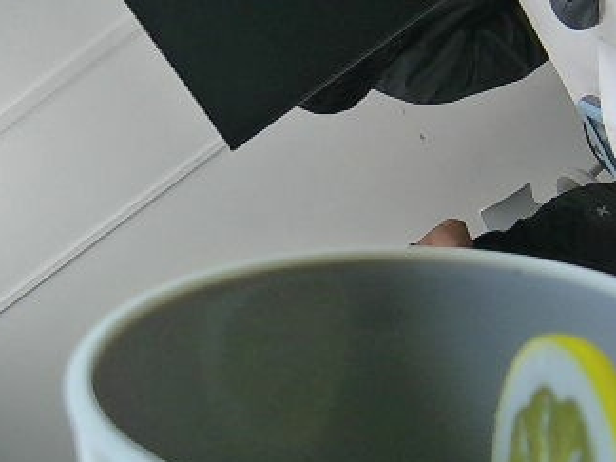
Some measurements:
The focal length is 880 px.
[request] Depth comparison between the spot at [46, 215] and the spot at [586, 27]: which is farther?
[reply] The spot at [46, 215].
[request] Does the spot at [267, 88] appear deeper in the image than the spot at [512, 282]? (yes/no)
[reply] Yes.
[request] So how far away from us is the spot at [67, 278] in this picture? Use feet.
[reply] ~9.3 ft.
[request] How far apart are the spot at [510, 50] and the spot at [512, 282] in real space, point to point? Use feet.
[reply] ~5.2 ft.
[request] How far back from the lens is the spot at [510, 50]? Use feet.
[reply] ~5.4 ft.
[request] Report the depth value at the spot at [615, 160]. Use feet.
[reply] ~4.5 ft.
